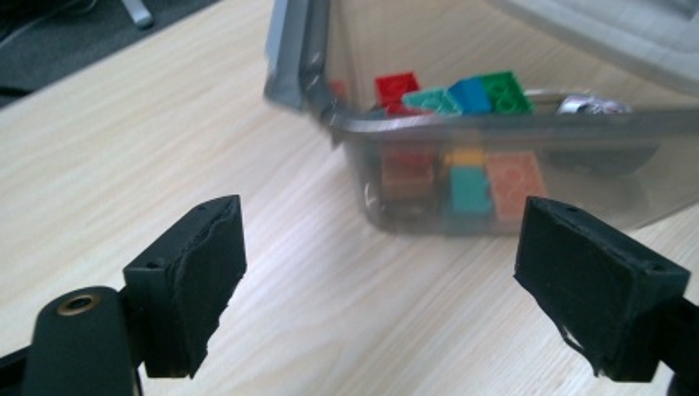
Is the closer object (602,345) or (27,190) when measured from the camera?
(602,345)

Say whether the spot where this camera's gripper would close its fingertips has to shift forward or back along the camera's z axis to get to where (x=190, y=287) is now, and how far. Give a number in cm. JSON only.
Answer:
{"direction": "back", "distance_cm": 4.4}

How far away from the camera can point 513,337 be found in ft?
0.68

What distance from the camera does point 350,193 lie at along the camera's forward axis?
0.26m

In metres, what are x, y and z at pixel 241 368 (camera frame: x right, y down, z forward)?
(-0.063, 0.100, 0.208)

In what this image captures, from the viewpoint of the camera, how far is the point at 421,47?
33.3 cm

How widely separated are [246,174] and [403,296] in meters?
0.15

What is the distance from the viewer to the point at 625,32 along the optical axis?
0.31 m

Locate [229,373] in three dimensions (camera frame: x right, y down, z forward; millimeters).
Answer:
(-70, 102, 208)

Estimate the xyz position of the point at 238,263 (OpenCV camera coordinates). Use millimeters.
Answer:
(-29, 17, 92)

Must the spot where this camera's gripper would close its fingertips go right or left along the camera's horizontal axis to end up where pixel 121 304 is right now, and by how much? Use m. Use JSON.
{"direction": "left", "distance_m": 0.049}

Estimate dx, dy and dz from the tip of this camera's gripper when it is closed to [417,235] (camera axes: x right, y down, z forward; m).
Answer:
(0.037, 0.017, 0.128)

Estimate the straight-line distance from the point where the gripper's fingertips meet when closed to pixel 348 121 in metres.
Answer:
0.04

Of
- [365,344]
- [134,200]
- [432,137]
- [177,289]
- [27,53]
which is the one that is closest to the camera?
[177,289]

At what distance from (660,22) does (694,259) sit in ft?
0.73

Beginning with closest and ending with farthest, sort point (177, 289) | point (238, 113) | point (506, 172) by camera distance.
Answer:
1. point (177, 289)
2. point (506, 172)
3. point (238, 113)

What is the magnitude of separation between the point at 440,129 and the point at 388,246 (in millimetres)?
130

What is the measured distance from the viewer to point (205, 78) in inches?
13.13

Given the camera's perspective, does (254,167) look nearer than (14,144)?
Yes

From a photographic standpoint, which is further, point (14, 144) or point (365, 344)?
point (14, 144)

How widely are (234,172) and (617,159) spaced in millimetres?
238

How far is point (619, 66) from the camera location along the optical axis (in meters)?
0.30

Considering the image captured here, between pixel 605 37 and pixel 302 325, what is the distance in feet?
1.14

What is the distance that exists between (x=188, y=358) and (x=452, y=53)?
0.33 metres

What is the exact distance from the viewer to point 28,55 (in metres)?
1.37

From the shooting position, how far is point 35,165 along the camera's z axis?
0.29 meters

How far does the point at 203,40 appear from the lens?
36.2 centimetres
